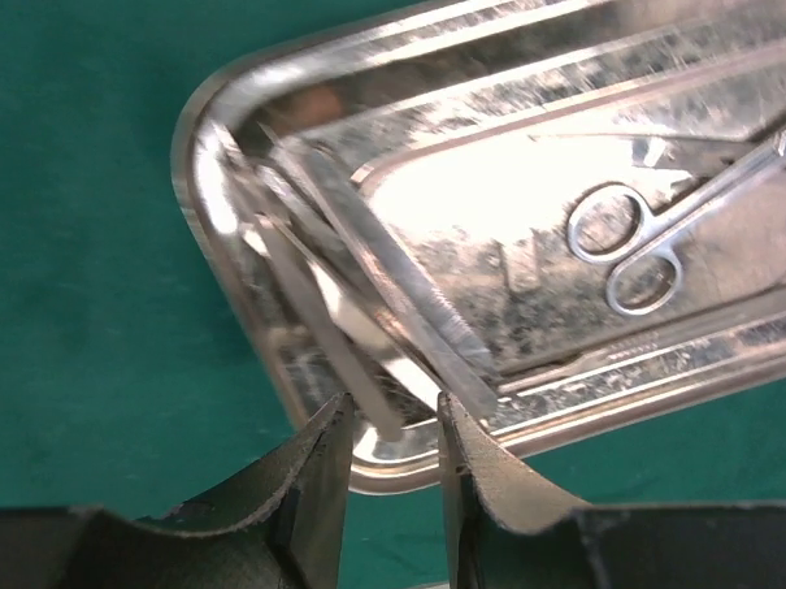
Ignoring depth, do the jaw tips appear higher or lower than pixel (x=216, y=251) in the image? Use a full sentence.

In the image, the jaw tips appear lower than pixel (x=216, y=251).

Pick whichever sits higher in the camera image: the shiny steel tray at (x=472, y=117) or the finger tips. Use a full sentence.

In the camera image, the shiny steel tray at (x=472, y=117) appears higher than the finger tips.

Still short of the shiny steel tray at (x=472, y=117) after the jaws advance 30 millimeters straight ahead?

yes

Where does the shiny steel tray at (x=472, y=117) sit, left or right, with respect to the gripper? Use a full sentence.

The lateral correction needed for the shiny steel tray at (x=472, y=117) is to the right.

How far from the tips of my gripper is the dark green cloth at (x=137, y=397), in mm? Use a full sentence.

The gap between the jaw tips and the dark green cloth at (x=137, y=397) is about 98 millimeters.

